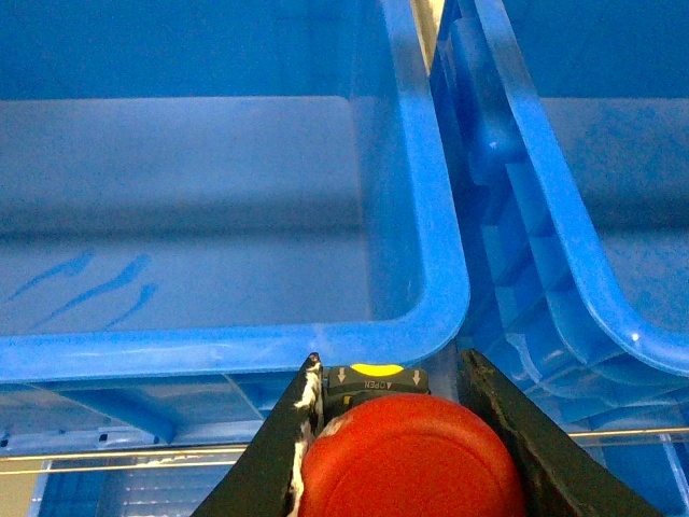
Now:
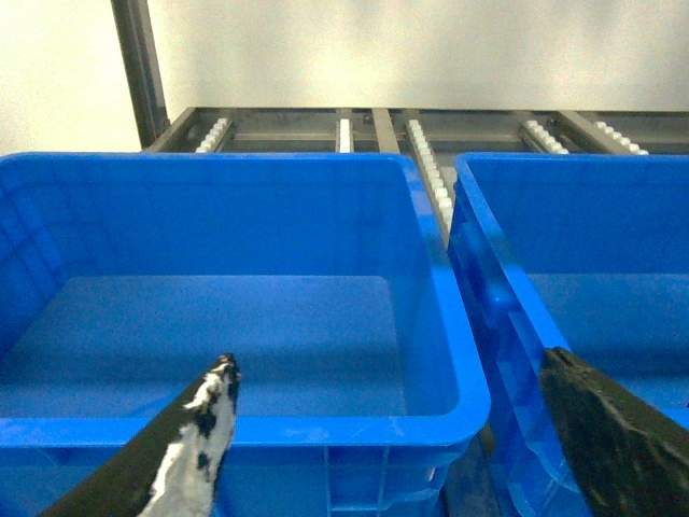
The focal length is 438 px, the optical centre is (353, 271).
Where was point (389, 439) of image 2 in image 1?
hidden
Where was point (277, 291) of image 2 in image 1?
[208, 120]
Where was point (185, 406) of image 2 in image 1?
on the gripper
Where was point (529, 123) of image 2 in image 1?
out of view
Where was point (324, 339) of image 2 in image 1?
[269, 185]
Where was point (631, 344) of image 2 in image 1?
[645, 190]
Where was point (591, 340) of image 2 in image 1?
[598, 186]
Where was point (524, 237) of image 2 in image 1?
[537, 44]
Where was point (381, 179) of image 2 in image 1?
out of view
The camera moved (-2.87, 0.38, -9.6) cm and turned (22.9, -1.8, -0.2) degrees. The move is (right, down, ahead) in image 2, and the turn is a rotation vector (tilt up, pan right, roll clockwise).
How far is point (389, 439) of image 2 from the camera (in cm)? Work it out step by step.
Match in image 1: hidden, so can't triangulate
Estimated depth ~ 20.0 cm
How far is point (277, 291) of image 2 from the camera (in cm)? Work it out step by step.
Match in image 1: (208, 120)
Lens distortion: small
Corrected for the turn = (208, 120) rotated by (-22.9, 1.8, 0.2) degrees = (231, 301)
Shift in x = 231 - 277 = -46 px
Pixels from centre = 231 - 353 = -122 px
Depth = (focal length * move right - pixels from centre * move ahead) / shift = (438 * (-2.87) - (-122) * (-9.6)) / (-46) = (-1257.06 - 1171.2) / (-46) = -2428.26 / (-46) = 52.8 cm
